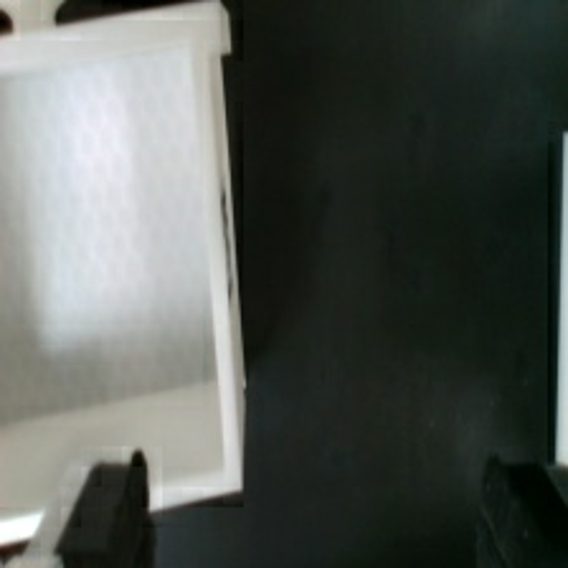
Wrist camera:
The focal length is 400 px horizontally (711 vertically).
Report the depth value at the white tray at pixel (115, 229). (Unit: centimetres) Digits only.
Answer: 15.3
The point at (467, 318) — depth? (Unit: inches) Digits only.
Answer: 6.8
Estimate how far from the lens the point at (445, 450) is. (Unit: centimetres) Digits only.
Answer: 18.2
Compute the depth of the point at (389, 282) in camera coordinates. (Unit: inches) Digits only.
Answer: 6.5
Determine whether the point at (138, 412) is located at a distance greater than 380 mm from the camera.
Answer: No.
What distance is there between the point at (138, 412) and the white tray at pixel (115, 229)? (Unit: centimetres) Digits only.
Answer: 4.1
